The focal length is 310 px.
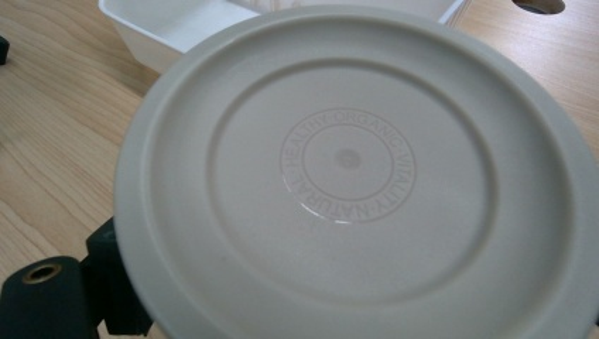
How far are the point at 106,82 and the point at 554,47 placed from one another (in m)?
0.379

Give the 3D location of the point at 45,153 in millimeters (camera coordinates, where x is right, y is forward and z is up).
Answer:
(-170, 205, 11)

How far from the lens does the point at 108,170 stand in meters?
0.197

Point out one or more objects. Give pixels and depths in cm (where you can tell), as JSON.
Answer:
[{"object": "tub", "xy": [163, 27], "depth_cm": 26.7}, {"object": "lid", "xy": [353, 184]}]

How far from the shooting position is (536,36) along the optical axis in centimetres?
27.4

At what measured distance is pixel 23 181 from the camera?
7.59 inches

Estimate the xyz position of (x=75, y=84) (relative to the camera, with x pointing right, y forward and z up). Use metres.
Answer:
(-0.178, 0.243, 0.068)

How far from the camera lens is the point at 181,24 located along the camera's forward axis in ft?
0.913

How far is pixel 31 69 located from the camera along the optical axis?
0.254 m

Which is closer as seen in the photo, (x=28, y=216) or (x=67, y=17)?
(x=28, y=216)

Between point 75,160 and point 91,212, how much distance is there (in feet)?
0.148

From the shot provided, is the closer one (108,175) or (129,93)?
(108,175)

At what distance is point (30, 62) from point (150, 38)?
149 millimetres

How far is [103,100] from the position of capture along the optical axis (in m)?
0.232

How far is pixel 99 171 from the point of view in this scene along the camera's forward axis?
0.645 feet

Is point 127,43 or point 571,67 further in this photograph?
point 571,67

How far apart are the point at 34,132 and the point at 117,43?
107mm

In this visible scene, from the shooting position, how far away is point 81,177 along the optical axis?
19.4 centimetres
